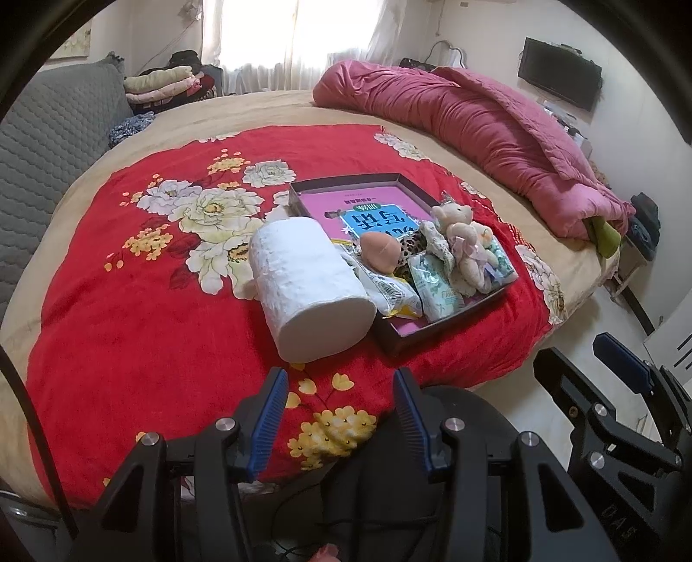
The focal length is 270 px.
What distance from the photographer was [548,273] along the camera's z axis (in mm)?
393

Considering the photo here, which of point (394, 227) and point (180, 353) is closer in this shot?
point (180, 353)

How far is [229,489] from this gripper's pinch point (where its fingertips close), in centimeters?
8.6

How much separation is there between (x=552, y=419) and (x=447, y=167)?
0.93m

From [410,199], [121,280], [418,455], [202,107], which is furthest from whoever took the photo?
[202,107]

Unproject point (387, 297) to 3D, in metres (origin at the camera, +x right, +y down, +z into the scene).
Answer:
(0.041, -0.005, 0.237)

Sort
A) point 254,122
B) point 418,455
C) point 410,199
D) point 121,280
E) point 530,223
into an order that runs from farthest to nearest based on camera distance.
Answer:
point 254,122, point 530,223, point 410,199, point 121,280, point 418,455

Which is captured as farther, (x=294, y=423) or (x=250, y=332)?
(x=250, y=332)

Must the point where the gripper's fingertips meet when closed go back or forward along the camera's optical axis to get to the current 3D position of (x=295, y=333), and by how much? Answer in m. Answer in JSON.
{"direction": "forward", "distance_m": 0.077}

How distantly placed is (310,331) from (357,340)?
0.206ft

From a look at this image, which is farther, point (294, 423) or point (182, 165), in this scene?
point (182, 165)

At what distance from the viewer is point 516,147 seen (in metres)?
0.54

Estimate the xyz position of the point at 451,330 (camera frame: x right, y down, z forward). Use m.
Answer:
(0.124, 0.032, 0.286)

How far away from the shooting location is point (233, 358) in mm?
239

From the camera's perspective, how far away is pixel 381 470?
0.20 metres

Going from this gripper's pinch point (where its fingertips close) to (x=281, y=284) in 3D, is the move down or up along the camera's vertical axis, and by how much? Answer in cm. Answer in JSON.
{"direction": "up", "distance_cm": 4.9}

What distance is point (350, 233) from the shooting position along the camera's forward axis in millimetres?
367

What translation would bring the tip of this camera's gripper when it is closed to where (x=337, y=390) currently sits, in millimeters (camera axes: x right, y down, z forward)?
(-4, 46, 105)

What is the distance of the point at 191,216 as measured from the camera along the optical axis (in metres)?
0.37

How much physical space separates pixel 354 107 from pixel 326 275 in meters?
1.12

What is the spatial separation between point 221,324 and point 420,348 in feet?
0.69

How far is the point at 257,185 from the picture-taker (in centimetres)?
45.1

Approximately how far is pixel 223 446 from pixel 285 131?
0.79 meters

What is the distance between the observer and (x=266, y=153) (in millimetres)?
540

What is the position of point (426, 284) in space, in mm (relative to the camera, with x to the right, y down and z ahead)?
(87, -19, 265)

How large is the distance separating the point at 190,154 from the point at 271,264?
56.3 cm

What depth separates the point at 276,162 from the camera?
1.683 feet
